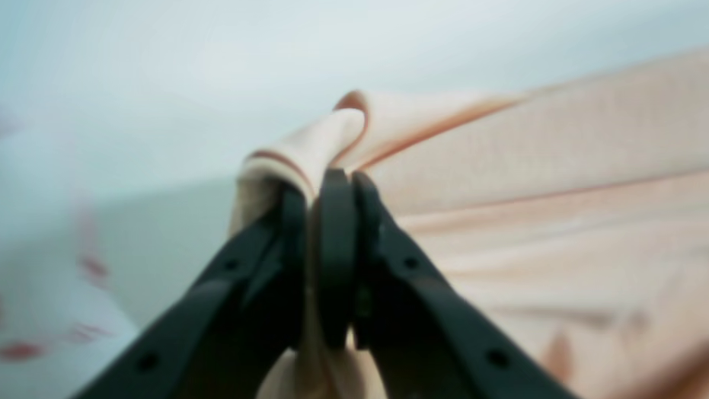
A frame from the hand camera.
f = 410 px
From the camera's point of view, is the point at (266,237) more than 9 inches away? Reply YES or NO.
NO
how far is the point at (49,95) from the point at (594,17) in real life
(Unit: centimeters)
37.5 centimeters
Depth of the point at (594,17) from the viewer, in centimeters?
27.8 centimeters
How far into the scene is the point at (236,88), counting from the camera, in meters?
0.289 meters
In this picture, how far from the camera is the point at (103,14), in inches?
11.9 inches
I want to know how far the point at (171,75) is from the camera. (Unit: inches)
11.5 inches
